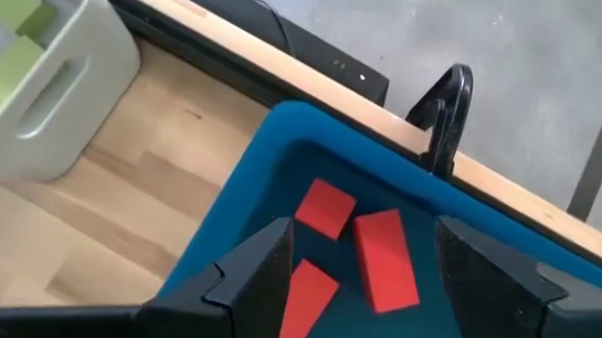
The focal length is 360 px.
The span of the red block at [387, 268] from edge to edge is 31 millimeters.
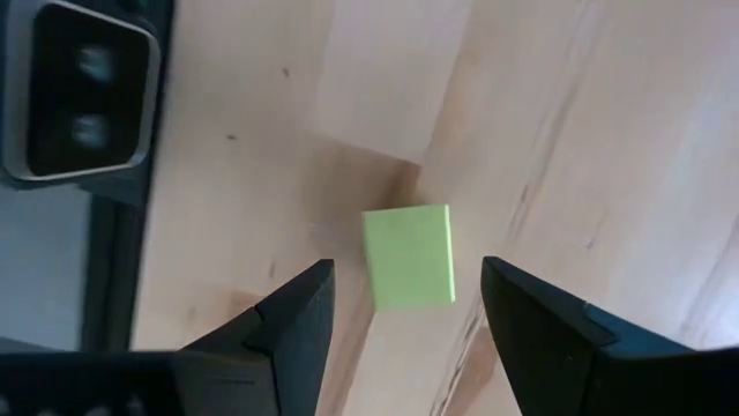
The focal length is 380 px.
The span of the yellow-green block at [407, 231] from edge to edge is 29 millimeters.
